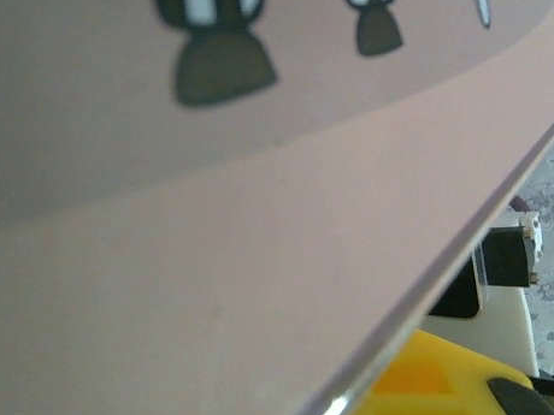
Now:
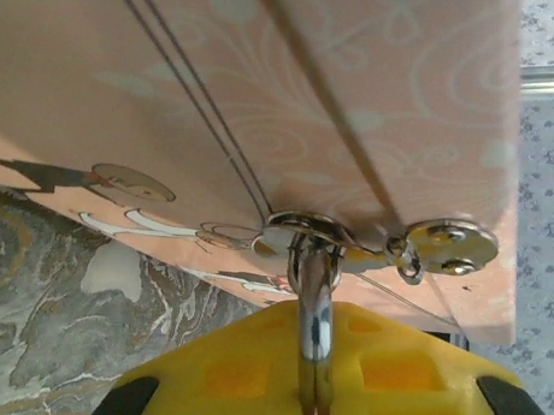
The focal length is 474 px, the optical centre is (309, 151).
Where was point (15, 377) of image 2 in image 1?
out of view
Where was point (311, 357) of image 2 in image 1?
moved
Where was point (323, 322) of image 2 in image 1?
moved
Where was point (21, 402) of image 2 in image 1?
out of view
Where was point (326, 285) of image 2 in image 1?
moved
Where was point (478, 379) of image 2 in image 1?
on the gripper
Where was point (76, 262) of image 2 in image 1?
out of view
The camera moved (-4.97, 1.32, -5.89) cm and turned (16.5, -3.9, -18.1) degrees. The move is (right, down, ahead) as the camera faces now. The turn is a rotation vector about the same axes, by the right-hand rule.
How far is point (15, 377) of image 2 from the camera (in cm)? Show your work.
Match in image 1: out of view, so can't triangulate
Depth ≈ 10.1 cm
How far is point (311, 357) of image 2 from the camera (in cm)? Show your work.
Match in image 1: it moved, so can't triangulate
Depth ≈ 6.4 cm
